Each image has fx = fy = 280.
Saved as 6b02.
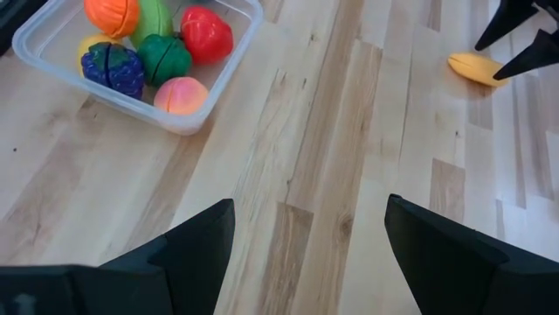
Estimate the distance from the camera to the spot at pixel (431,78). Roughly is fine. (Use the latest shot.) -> Roughly 403 millimeters
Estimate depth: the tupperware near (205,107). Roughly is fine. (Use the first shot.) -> Roughly 240 millimeters
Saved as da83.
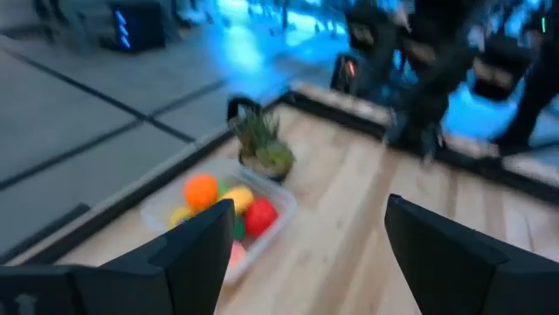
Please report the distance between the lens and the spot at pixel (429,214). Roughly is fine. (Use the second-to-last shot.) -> Roughly 88 millimeters
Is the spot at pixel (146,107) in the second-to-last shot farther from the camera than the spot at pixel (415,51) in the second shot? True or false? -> False
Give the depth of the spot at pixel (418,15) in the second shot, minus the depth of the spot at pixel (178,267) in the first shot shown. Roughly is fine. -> 217 millimeters
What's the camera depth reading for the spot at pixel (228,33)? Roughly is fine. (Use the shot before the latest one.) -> Roughly 304 millimeters
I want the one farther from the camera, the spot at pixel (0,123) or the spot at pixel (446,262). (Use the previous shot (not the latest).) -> The spot at pixel (0,123)
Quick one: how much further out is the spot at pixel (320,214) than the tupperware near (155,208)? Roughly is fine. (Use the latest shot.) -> Roughly 110 millimeters
